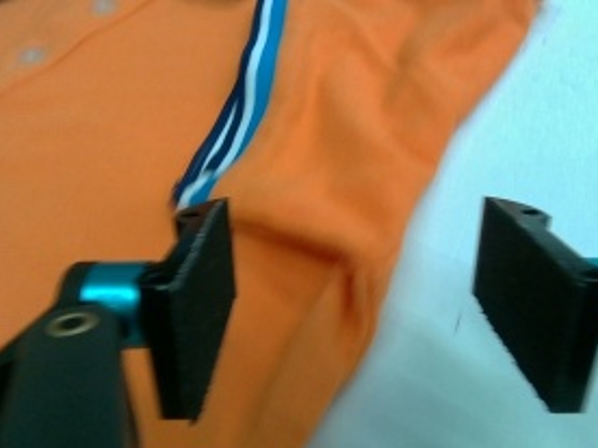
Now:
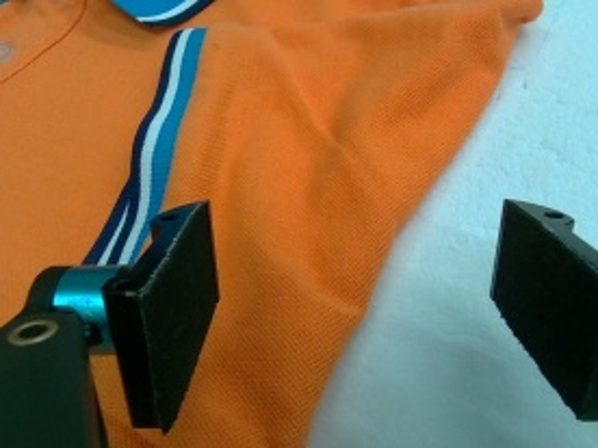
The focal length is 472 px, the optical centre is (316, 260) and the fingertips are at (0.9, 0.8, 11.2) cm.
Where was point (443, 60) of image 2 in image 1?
[484, 16]
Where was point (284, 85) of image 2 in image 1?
[356, 30]
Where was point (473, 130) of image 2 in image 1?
[504, 72]
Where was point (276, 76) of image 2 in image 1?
[349, 24]
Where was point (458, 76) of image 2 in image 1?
[495, 29]
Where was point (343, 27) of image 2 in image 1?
out of view
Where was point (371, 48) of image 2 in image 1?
[425, 7]
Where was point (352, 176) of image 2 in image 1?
[419, 88]
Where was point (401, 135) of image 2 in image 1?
[454, 65]
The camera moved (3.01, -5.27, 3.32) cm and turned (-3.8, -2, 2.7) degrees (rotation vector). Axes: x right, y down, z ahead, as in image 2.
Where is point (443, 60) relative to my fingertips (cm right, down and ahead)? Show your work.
Same point in image 1: (484, 16)
Lens distortion: small
With the camera's turn undone = (484, 16) rotated by (3.8, 2, -2.7) degrees = (497, -37)
Parallax in y = -37 - 60 = -97 px
Pixels from centre = -37 - 260 = -297 px
Depth = (focal length * move down - pixels from centre * move ahead) / parallax = (472 * (-5.27) - (-297) * 3.32) / (-97) = (-2487.44 - (-986.04)) / (-97) = -1501.4 / (-97) = 15.5 cm
Right of the camera = (x - centre x) * depth / focal length = (443 - 316) * 15.5 / 472 = 4.2 cm
Down from the camera = (y - centre y) * depth / focal length = (60 - 260) * 15.5 / 472 = -6.6 cm
From the fingertips = (right, down, depth) - fingertips = (4.2, -6.6, 15.5) - (0.9, 0.8, 11.2) = (3.3, -7.4, 4.3) cm
Is that point where the fingertips would close? no
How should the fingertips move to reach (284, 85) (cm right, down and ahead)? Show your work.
Same point in image 1: (356, 30)
Lens distortion: small
With the camera's turn undone = (356, 30) rotated by (3.8, 2, -2.7) degrees = (362, -13)
Parallax in y = -13 - 85 = -98 px
Pixels from centre = -13 - 260 = -273 px
Depth = (focal length * move down - pixels from centre * move ahead) / parallax = (472 * (-5.27) - (-273) * 3.32) / (-98) = (-2487.44 - (-906.36)) / (-98) = -1581.08 / (-98) = 16.1 cm
Right of the camera = (x - centre x) * depth / focal length = (284 - 316) * 16.1 / 472 = -1.1 cm
Down from the camera = (y - centre y) * depth / focal length = (85 - 260) * 16.1 / 472 = -6.0 cm
From the fingertips = (right, down, depth) - fingertips = (-1.1, -6.0, 16.1) - (0.9, 0.8, 11.2) = (-2.0, -6.8, 4.9) cm
Is that point where the fingertips would close? no
